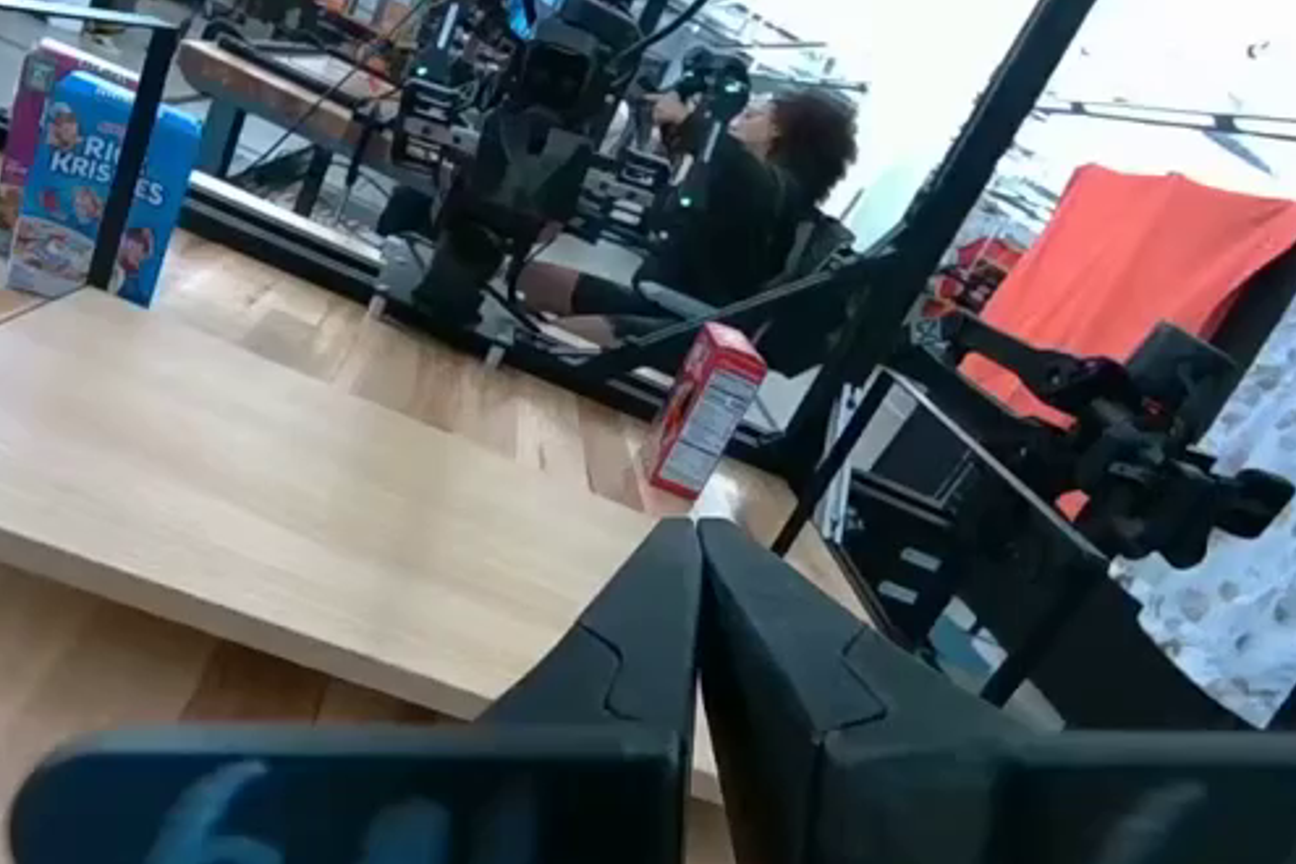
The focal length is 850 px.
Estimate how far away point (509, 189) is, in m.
0.549
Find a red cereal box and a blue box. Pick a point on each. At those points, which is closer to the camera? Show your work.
Red cereal box: at (721, 370), depth ≈ 63.9 cm
Blue box: at (87, 108), depth ≈ 45.7 cm
Compare the depths: 45.7 < 63.9
Answer: blue box
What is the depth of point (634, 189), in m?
0.593
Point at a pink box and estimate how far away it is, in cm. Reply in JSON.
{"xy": [53, 61], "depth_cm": 47.4}
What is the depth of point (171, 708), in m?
0.290
